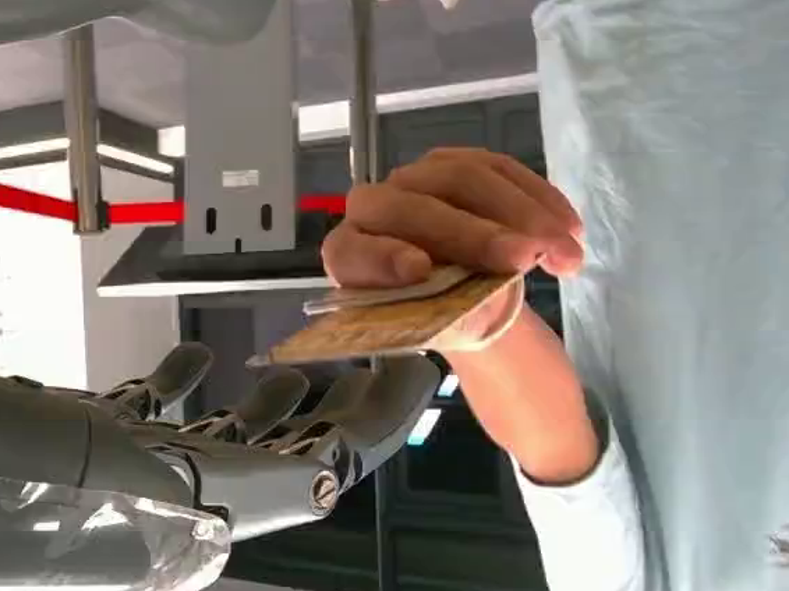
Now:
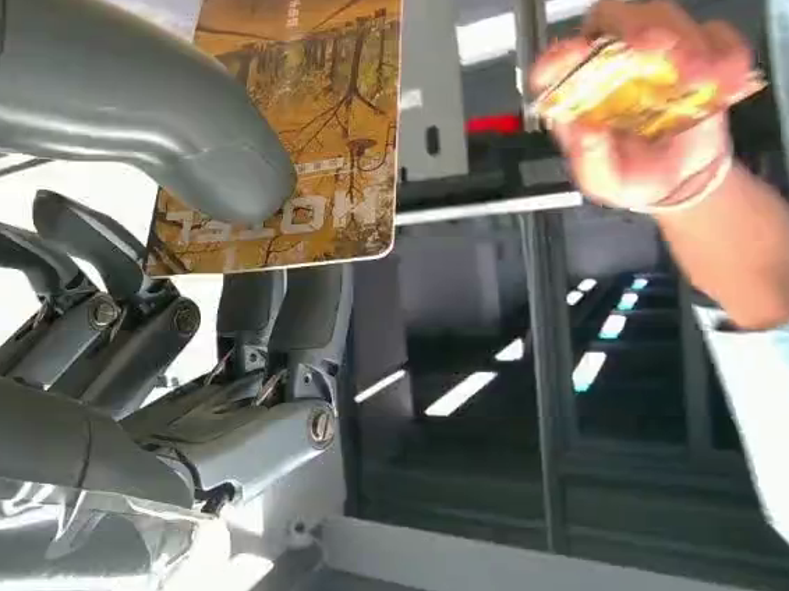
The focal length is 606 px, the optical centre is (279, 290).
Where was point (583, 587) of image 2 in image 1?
out of view
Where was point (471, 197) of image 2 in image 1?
[296, 270]
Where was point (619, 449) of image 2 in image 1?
[443, 500]
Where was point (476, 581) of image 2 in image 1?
out of view
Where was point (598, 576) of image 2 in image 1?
out of view
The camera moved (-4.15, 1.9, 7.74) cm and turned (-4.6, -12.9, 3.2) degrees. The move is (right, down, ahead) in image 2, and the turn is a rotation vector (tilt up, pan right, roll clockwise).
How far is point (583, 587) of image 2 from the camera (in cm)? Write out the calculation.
In image 1: out of view, so can't triangulate
Estimated depth ≈ 312.1 cm
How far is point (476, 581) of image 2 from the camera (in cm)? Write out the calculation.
In image 1: out of view, so can't triangulate
Estimated depth ≈ 333.0 cm
